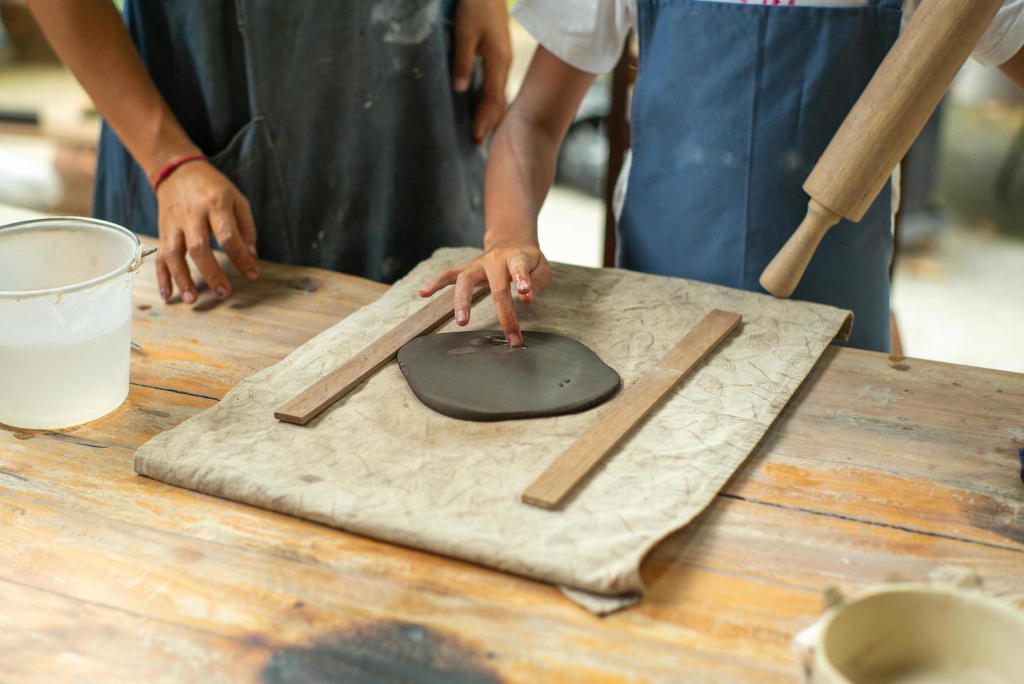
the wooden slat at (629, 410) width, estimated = 0.1 ft
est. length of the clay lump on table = 0.7 ft
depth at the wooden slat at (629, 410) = 4.1 ft
